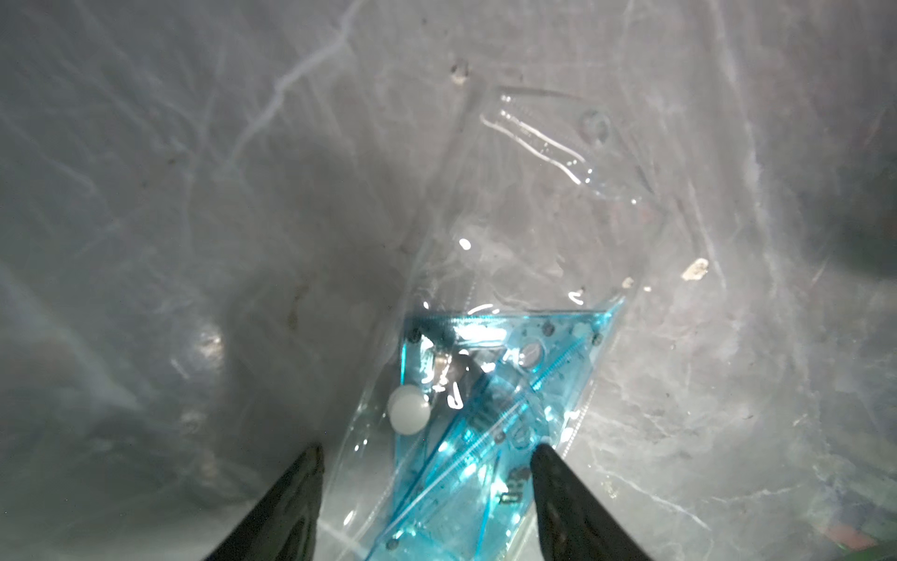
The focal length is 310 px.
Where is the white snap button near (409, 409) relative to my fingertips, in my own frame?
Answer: Left by 0.8 centimeters, up by 1.2 centimeters, forward by 0.7 centimeters.
